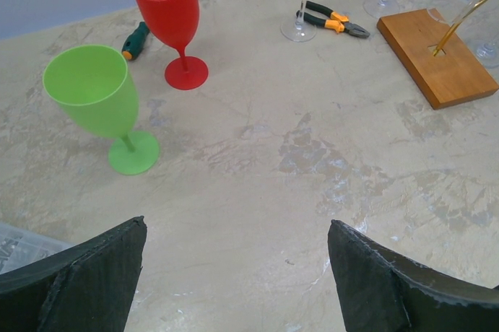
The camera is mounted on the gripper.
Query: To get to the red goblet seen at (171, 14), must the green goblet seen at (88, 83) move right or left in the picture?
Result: right
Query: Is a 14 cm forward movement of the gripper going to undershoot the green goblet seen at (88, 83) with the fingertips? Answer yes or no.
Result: Yes
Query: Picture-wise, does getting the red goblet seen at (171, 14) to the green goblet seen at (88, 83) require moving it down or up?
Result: down
